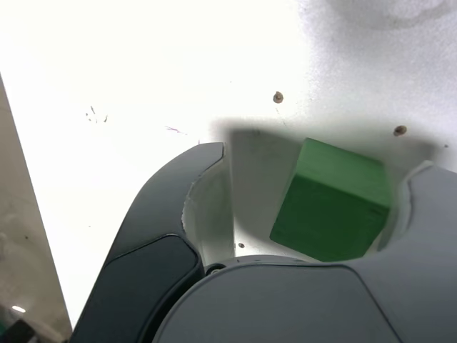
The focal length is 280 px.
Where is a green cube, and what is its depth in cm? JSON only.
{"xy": [332, 207], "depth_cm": 11.5}
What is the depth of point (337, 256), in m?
0.126
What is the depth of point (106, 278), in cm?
6.7
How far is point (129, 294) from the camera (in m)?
0.063
